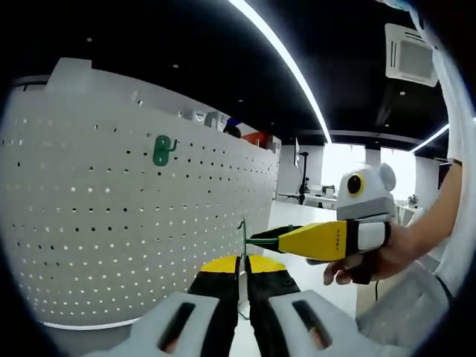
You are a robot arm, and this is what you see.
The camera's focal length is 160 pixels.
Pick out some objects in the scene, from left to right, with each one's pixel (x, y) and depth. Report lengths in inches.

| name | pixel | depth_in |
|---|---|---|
| green pegboard hook | [162, 149] | 8.1 |
| black tripod stand | [301, 198] | 87.5 |
| white desk | [328, 203] | 126.9 |

